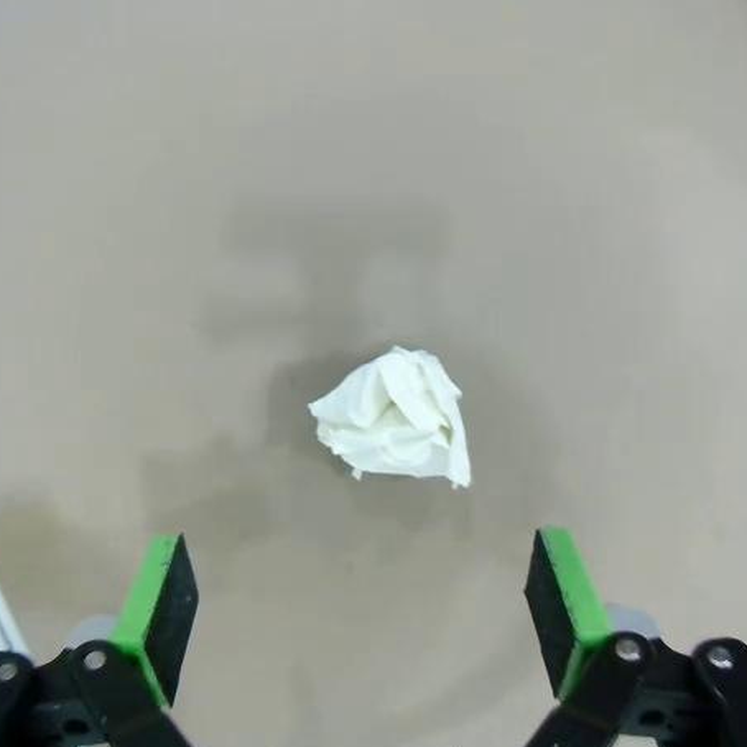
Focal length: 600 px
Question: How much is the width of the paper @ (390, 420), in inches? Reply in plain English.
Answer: Width-wise, the paper @ (390, 420) comes in at 1.9 in.

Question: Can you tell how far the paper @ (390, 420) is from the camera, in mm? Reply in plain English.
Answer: The paper @ (390, 420) has a depth from the camera of 198 mm.

